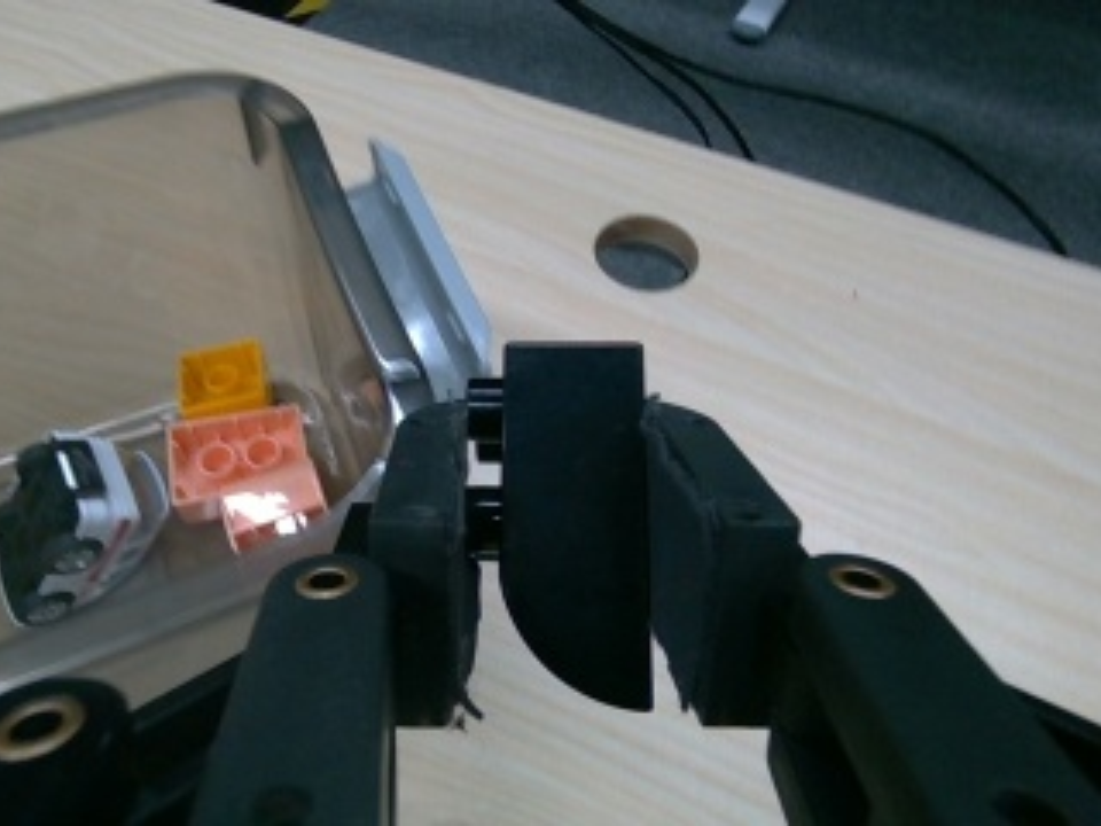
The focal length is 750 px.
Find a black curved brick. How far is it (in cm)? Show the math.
Pixel: (576, 517)
Edges: (570, 341), (577, 688)
Size in pixels = sqrt((577 - 570)^2 + (688 - 341)^2) = 347 px
Real size: about 4.7 cm
Distance from the camera = focal length * real size / size in pixels = 750 * 4.7 / 347 = 10.2 cm
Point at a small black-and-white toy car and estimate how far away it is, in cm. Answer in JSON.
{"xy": [63, 524], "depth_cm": 22.8}
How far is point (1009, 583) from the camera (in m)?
0.27
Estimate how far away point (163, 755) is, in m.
0.06
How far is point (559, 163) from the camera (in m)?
0.39
